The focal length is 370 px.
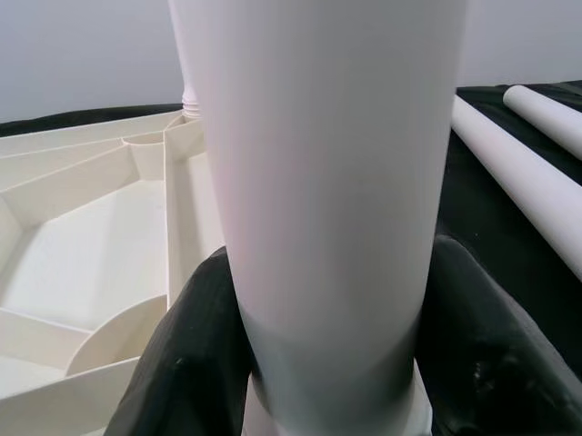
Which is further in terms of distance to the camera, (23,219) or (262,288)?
(23,219)

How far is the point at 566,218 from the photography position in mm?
204

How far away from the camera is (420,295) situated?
6.3cm

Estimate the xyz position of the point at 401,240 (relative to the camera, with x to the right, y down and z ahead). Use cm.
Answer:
(1.6, 0.4, 5.3)

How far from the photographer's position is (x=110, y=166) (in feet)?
0.924

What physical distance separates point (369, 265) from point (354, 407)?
1.18 inches

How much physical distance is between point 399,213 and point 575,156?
34.3cm

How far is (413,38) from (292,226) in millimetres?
28

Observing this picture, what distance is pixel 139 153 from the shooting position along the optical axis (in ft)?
0.952

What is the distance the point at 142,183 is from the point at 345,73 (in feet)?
0.938

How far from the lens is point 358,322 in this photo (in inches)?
2.22

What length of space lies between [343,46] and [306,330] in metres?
0.041

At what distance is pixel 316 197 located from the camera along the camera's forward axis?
5.1 cm

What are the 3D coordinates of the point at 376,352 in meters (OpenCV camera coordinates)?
(0.014, 0.023, 0.060)

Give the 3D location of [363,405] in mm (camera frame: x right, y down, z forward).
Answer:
(13, 34, 65)

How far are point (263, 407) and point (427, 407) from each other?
33 millimetres

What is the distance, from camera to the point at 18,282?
0.216 meters

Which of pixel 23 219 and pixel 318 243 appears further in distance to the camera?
pixel 23 219

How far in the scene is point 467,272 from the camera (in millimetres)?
67

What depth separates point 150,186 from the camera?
293mm

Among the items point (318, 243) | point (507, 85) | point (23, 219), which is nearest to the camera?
point (318, 243)

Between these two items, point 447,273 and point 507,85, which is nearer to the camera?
point 447,273

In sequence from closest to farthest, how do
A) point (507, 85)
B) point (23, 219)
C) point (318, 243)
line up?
1. point (318, 243)
2. point (23, 219)
3. point (507, 85)
